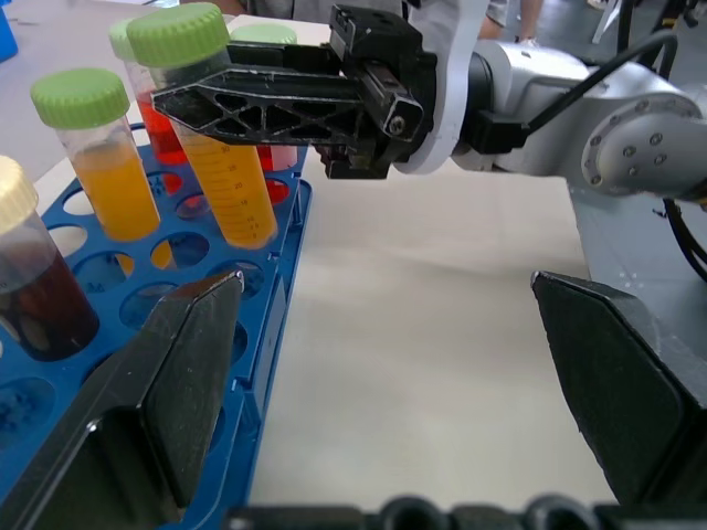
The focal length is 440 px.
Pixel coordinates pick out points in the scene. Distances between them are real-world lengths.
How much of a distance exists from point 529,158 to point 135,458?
8.05 inches

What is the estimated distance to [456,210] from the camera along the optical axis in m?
0.322

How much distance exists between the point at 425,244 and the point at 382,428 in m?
0.133

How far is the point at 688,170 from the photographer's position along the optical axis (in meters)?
0.206

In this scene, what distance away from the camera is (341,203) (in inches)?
12.62

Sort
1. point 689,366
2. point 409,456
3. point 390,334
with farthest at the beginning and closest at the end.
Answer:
point 390,334, point 409,456, point 689,366

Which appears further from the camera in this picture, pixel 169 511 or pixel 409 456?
pixel 409 456

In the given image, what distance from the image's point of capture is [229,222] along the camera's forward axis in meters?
0.205

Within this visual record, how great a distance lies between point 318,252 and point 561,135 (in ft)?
0.506

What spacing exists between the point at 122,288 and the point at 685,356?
0.197m

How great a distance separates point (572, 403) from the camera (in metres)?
0.087

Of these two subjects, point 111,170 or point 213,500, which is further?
point 111,170

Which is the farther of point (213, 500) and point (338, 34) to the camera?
point (338, 34)

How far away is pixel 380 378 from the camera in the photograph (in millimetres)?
221

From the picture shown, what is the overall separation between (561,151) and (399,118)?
0.106 metres

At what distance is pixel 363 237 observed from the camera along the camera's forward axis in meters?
0.296

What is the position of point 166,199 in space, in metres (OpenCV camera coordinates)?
(-0.102, -0.037, 0.237)

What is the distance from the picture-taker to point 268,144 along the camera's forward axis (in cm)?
16.1

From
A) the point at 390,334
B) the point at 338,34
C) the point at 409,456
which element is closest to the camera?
the point at 338,34

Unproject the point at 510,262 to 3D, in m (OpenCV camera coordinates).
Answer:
(0.103, -0.003, 0.286)

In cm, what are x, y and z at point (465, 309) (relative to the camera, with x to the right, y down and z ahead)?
(6.6, 2.5, 25.5)

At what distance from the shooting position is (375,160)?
0.585 feet

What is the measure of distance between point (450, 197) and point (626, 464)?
0.277 metres
